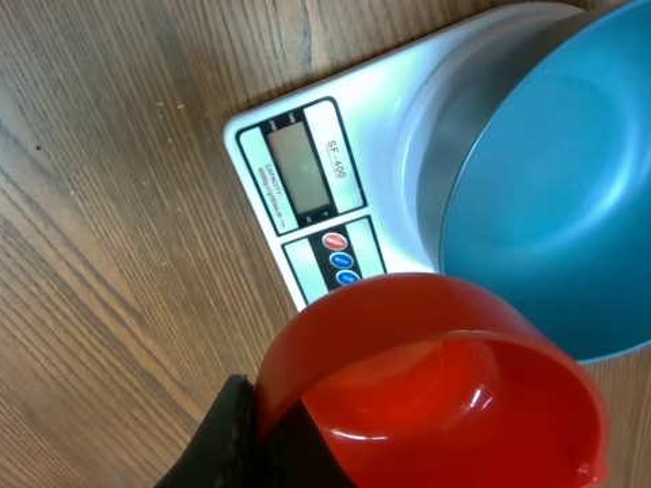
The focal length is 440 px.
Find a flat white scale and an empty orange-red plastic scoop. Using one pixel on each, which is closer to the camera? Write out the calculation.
Flat white scale: at (297, 171), depth ~ 24.5 cm
Empty orange-red plastic scoop: at (442, 393), depth ~ 11.3 cm
Depths: 11.3 < 24.5
Answer: empty orange-red plastic scoop
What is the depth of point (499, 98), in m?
0.16
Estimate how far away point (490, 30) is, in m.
0.21
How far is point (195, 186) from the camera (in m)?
0.26
